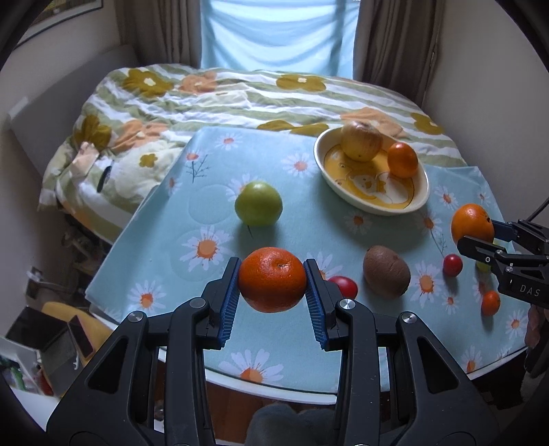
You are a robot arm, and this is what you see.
Comparing how far the small deep-orange tangerine at (272, 284) and the brown kiwi at (386, 270) are from the camera, the nearer is the small deep-orange tangerine.
Comparing how far the green apple at (258, 202) and the daisy-print tablecloth at (302, 343) are from the camera, the farther is the green apple.
The z-distance from the camera to the flowered quilt at (205, 100) is thirty-five inches.
